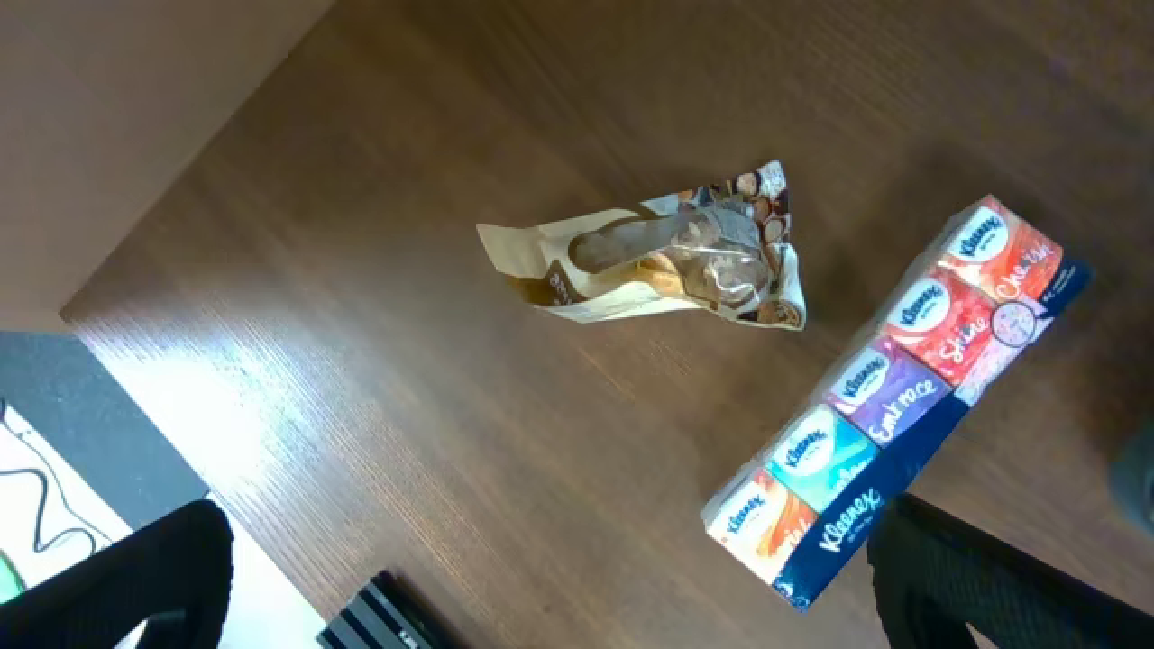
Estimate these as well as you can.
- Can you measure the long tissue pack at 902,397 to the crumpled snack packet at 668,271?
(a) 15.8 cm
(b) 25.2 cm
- (a) 15.8 cm
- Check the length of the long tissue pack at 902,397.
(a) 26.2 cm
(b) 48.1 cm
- (a) 26.2 cm
